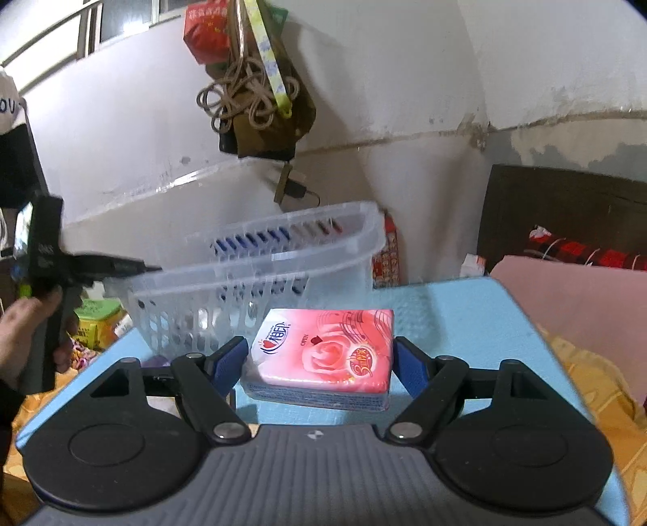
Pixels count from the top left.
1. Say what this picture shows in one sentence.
A black and blue gripper is at a pink pack with a rose design, in front of a white plastic basket on a light blue surface.
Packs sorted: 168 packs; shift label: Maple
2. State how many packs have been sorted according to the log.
168 packs
3. Using depth, how far is the dark headboard seen at (565, 210) from the blue table seen at (464, 323) (inches)? Just the number.
28.9
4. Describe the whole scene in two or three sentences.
A gripper with black and blue jaws reaches over a light blue surface, with a pink rose-printed pack between its jaws and a white perforated basket behind it. At the left, a hand holds a black device, and a bag with a coiled cord hangs on the worn white wall above. Yellow patterned fabric, a pink item and a dark headboard are on the right.
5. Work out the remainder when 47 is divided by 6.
5
6. I'm trying to figure out if the spot at (328, 145) or the dark headboard seen at (565, 210) is closer to the camera. Which?
dark headboard seen at (565, 210)
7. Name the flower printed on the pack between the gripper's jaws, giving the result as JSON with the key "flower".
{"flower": "rose"}
